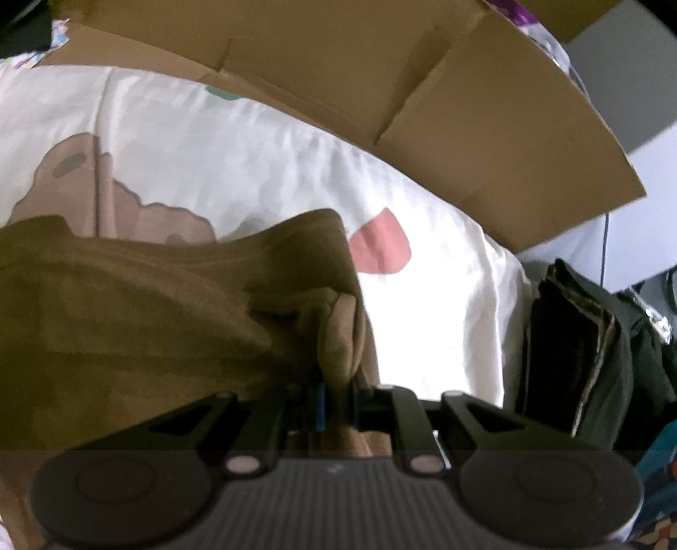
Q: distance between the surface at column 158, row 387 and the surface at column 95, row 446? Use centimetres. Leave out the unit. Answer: 9.0
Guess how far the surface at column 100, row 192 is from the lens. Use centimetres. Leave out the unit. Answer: 16.8
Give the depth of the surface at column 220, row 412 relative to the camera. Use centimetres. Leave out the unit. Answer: 7.8
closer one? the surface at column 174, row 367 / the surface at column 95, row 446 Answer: surface at column 95, row 446
